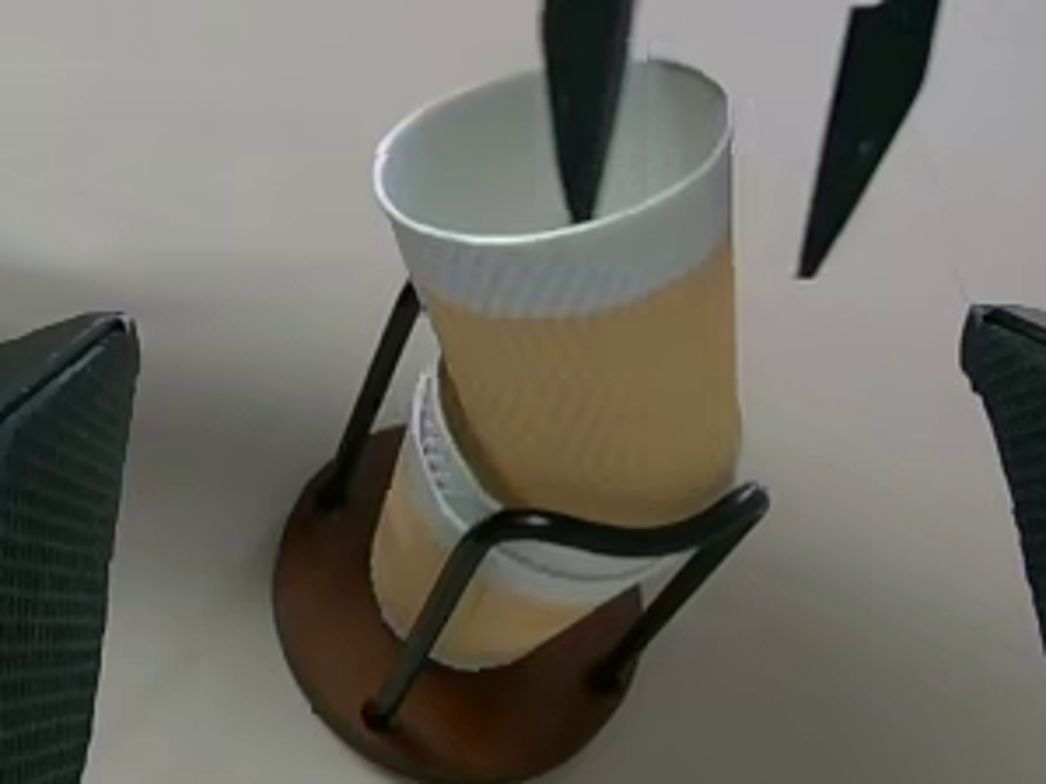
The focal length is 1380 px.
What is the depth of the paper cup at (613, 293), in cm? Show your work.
Actual size ≈ 5.9 cm
Opposite edges: (425, 300), (733, 289)
Size in the image = √((733 − 425)² + (300 − 289)²) = 308 px
Distance = focal length × actual size ÷ size in the image = 1380 × 5.9 ÷ 308 = 26.4 cm
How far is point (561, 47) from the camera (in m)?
0.26
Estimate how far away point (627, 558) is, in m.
0.28
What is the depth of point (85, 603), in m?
0.09
